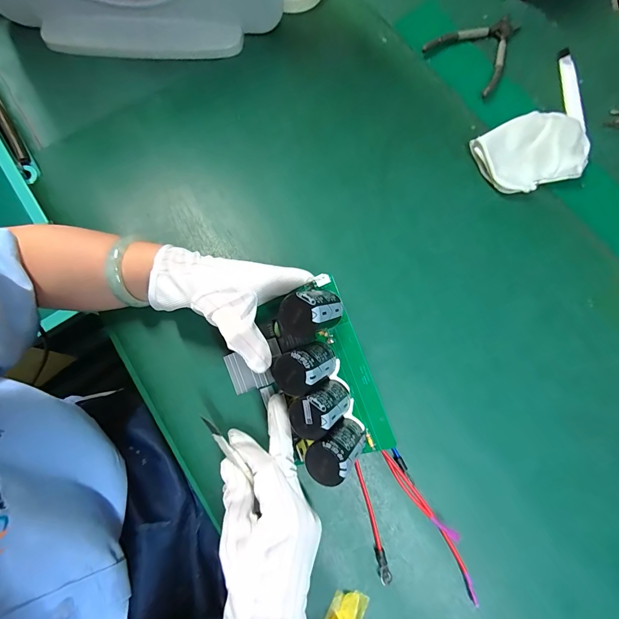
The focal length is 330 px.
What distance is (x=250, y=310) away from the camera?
0.274m

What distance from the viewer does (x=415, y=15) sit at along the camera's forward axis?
46.7 centimetres

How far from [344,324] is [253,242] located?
163 millimetres

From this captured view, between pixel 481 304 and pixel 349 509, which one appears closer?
pixel 349 509

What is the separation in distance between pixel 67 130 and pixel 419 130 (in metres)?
0.429

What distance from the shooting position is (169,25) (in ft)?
1.318

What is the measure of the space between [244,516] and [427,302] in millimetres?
271

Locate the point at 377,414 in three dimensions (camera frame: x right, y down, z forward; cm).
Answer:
(5.9, 9.0, 28.2)

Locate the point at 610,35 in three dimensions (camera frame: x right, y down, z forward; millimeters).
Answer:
(416, -378, 453)

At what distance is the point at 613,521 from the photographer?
12.27 inches

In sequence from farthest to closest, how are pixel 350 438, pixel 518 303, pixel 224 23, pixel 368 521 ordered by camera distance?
1. pixel 224 23
2. pixel 518 303
3. pixel 368 521
4. pixel 350 438

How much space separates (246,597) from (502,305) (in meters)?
0.354

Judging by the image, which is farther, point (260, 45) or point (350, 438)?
point (260, 45)

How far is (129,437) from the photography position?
402mm

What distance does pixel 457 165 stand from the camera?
396mm

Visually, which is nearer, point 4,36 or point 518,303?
point 518,303

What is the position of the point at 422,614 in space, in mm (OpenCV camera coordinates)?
(104, 280, 301)

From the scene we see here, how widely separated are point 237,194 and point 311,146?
105 millimetres

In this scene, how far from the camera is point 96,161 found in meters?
0.386

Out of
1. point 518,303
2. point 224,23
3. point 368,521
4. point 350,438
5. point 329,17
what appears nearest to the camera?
point 350,438

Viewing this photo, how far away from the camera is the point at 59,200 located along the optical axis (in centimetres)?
38.1

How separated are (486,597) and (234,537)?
9.58 inches

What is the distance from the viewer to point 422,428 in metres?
0.342
